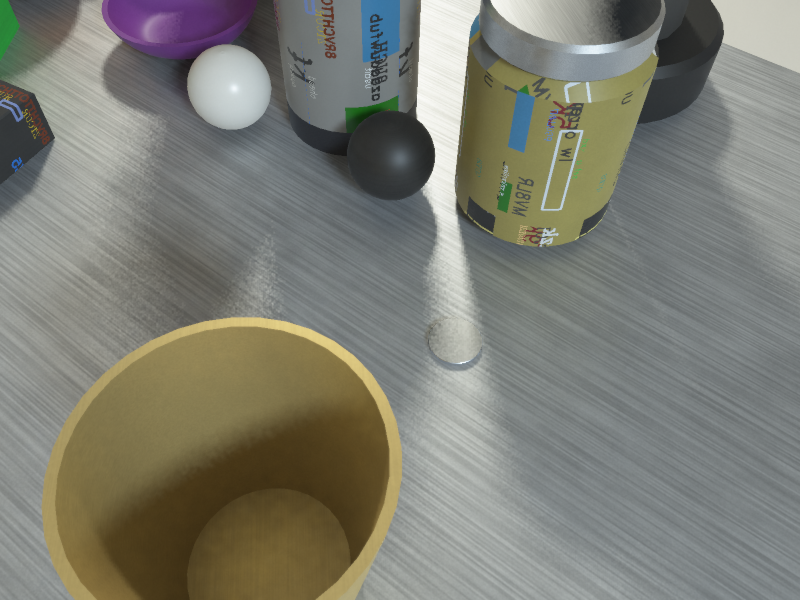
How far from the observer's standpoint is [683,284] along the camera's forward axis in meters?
0.323

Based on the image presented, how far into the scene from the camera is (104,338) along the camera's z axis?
303 mm

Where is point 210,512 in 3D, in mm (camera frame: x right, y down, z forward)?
(-64, 72, 254)

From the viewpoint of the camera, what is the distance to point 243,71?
348 mm

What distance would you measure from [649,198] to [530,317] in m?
0.093

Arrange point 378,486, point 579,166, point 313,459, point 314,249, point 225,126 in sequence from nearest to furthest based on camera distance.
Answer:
point 378,486
point 313,459
point 579,166
point 314,249
point 225,126

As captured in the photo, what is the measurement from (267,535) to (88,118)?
0.792 feet

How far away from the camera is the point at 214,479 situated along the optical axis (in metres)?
0.247

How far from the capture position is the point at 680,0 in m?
0.353

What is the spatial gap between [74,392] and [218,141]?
14.5cm

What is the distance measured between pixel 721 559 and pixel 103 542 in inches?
7.75

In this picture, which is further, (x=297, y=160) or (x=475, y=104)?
(x=297, y=160)

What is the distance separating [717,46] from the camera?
37.0 cm

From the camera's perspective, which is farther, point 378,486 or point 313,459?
point 313,459

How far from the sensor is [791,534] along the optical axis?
0.260 meters

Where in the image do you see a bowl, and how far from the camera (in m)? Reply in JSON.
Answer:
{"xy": [177, 24], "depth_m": 0.421}

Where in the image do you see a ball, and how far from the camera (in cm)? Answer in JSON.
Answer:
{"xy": [391, 155], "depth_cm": 31.9}

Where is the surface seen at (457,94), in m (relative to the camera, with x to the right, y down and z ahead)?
(0.030, -0.108, 0.395)

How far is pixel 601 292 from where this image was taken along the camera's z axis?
0.320 metres
